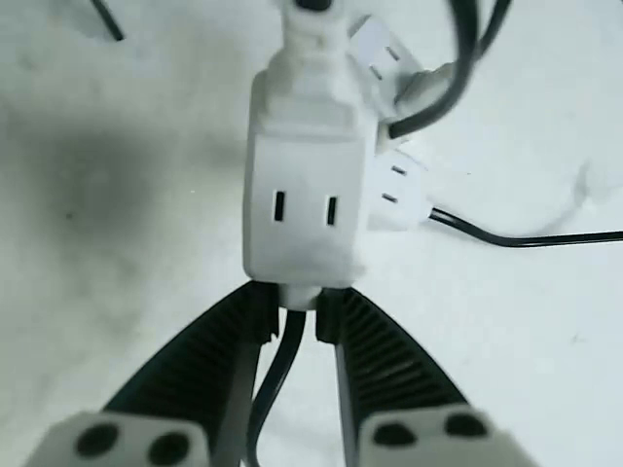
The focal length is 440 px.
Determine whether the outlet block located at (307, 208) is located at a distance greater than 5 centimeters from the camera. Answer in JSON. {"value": true}
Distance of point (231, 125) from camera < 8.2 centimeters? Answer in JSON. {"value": false}
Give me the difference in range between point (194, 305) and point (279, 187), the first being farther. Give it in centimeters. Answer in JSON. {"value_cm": 5.6}
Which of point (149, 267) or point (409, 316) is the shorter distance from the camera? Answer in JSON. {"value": "point (149, 267)"}
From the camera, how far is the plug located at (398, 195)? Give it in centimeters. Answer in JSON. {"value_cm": 17.6}
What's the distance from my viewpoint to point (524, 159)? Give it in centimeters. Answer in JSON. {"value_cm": 23.7}
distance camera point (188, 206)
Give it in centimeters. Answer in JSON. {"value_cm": 16.3}
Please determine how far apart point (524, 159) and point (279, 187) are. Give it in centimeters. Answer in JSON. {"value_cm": 18.1}
